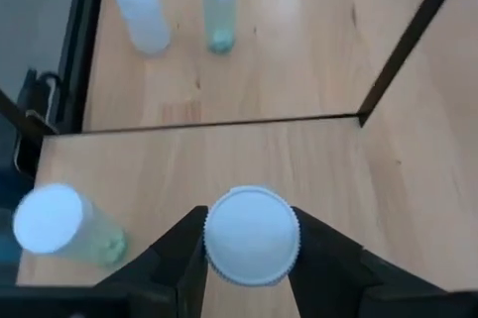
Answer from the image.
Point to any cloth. Not in the image
